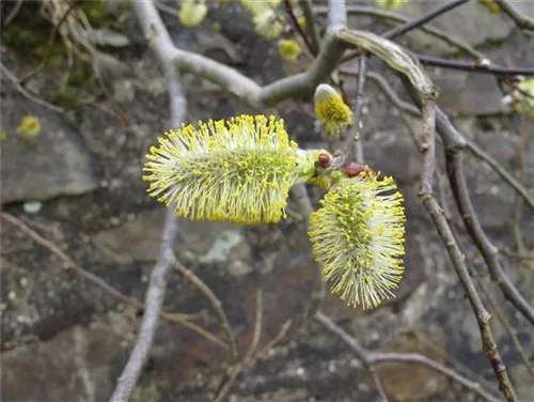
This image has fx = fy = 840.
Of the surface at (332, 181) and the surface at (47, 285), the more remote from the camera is the surface at (47, 285).
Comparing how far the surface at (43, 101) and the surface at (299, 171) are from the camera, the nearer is the surface at (299, 171).
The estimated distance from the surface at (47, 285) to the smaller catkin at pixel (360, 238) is 153 millimetres.
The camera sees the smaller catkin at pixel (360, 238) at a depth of 220 millimetres.
